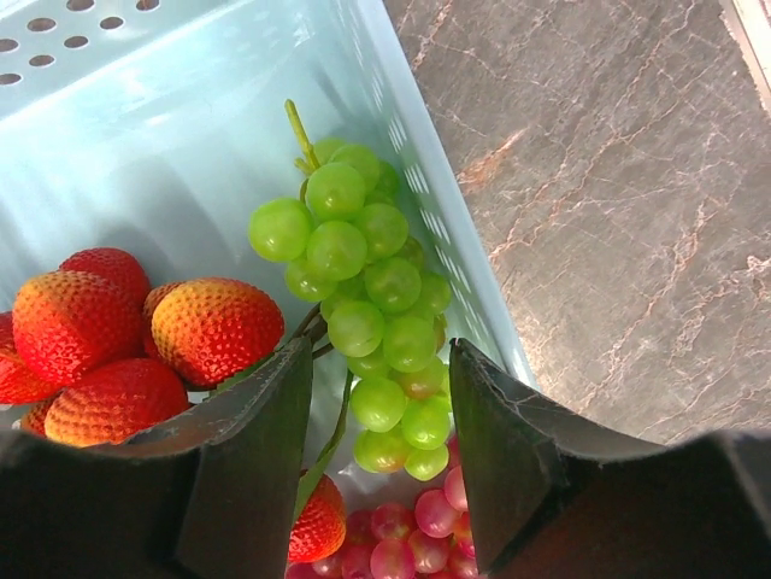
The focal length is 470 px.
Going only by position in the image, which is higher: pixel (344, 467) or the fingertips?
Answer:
the fingertips
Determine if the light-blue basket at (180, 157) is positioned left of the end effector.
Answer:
yes
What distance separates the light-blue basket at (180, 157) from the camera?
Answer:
8 inches
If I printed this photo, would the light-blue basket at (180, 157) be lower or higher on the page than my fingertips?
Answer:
higher
